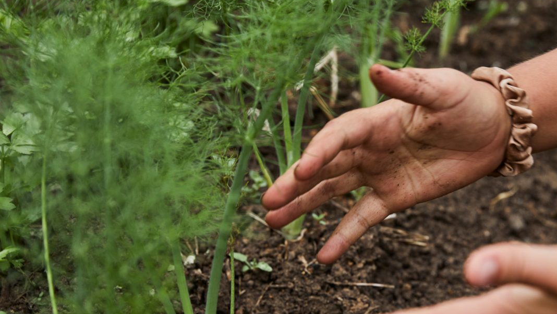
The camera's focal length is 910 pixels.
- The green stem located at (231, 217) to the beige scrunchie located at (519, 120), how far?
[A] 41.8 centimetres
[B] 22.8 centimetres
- [B]
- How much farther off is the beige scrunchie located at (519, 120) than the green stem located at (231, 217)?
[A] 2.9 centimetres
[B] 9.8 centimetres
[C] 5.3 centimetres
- [B]
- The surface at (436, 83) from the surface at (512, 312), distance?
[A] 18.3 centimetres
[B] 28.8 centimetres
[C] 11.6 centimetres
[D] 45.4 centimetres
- [A]
